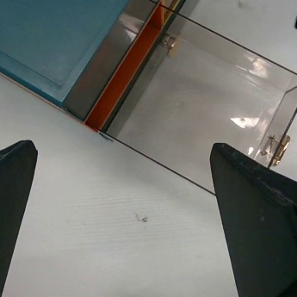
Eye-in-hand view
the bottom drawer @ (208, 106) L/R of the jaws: right
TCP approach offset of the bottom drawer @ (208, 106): 23.7 centimetres
